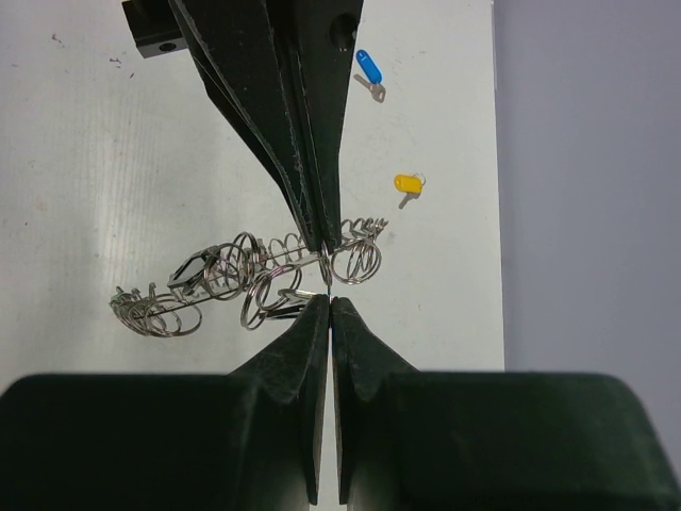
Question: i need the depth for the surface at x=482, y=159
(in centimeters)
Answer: ~69 centimeters

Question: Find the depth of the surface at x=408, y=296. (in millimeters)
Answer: ~552 millimeters

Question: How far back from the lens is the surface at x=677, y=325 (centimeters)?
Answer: ~52 centimeters

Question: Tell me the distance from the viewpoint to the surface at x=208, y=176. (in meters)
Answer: ~0.40 meters

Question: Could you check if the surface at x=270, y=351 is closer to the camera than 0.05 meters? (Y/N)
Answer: N

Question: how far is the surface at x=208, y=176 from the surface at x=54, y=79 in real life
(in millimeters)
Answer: ~138 millimeters

